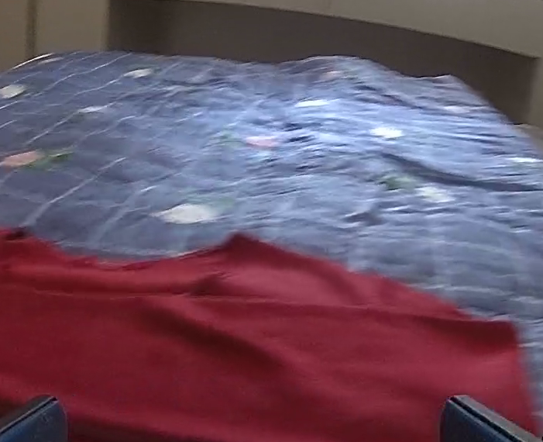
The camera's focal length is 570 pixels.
In this photo, does the surface at (91, 316) lie less than 200 mm from the point the shot was taken from?
A) No B) Yes
Answer: A) No
Which one is more distant from the lens: the bed at (324, 146) or the surface at (334, 18)?
A) the bed at (324, 146) B) the surface at (334, 18)
Answer: B) the surface at (334, 18)
Does the red garment at (123, 347) fall at a range of less than 100 mm from the camera?
A) Yes B) No
Answer: B) No
How far would I have to move to get from the bed at (324, 146) to the surface at (91, 316) in a straight line?
A) 435 mm B) 220 mm C) 111 mm D) 863 mm
Answer: A) 435 mm
Using depth, how far is the red garment at (123, 347) from the surface at (19, 344)?
A) 116 mm B) 56 mm
Answer: B) 56 mm
